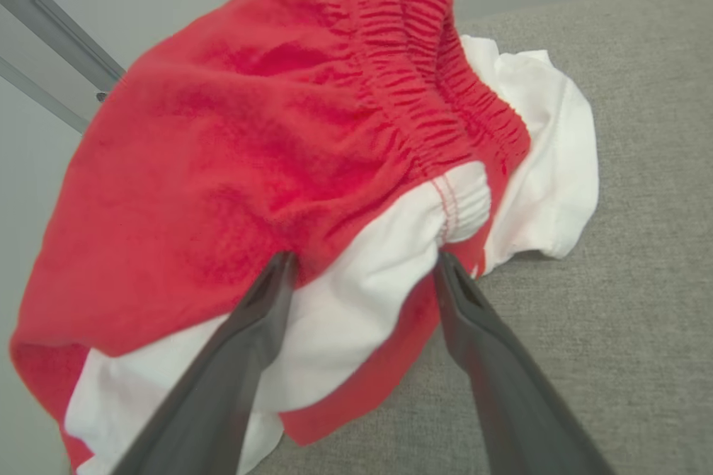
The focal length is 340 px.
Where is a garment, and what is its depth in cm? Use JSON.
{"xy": [253, 156], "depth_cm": 9.9}
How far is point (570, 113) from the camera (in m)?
0.14
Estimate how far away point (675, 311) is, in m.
0.11
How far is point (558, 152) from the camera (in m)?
0.13
